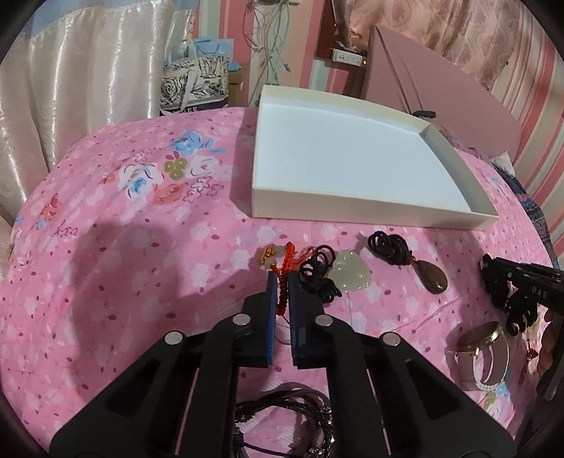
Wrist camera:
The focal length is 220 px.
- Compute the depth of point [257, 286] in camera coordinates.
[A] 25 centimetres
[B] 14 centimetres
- [B]
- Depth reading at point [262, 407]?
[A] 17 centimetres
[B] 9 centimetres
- [B]
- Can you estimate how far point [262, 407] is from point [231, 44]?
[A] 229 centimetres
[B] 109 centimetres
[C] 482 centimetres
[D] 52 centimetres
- [B]
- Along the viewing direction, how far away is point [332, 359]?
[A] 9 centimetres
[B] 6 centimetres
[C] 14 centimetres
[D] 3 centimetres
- [B]
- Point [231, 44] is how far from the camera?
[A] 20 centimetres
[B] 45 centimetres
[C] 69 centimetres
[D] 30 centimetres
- [C]
